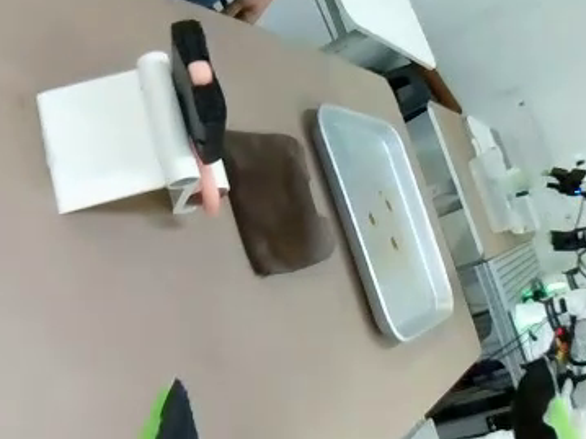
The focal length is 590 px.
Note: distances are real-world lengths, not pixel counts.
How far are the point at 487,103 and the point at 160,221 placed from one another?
3.484 m

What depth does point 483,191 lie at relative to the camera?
2206 mm

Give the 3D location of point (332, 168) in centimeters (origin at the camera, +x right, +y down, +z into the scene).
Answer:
(5.2, -6.7, 78.9)

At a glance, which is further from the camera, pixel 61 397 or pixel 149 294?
pixel 149 294

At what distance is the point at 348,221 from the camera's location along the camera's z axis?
77.8 cm

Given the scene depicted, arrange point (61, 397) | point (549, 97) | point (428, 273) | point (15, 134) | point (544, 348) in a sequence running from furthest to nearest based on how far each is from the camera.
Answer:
point (549, 97) → point (544, 348) → point (428, 273) → point (15, 134) → point (61, 397)

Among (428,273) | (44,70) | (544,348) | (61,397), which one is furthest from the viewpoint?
(544,348)

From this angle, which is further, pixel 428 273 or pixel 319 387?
pixel 428 273

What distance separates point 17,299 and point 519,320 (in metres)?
1.880

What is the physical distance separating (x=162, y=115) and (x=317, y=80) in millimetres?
506

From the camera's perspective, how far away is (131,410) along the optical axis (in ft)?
1.392

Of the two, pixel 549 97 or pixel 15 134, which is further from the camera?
pixel 549 97

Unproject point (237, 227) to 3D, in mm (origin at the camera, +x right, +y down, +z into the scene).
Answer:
(-57, 9, 612)

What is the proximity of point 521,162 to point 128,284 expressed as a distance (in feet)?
11.444

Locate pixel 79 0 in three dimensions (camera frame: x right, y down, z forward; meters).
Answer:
(-0.207, -0.209, 0.520)

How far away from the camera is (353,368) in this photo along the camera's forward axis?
705mm

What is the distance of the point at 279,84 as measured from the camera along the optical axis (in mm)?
802

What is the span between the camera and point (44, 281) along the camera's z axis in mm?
401

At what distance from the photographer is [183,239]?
54.0 cm

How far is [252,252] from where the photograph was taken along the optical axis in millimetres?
609

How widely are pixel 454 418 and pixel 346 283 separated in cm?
158.6

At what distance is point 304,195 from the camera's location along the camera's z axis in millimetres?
715

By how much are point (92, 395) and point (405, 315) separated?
565 mm
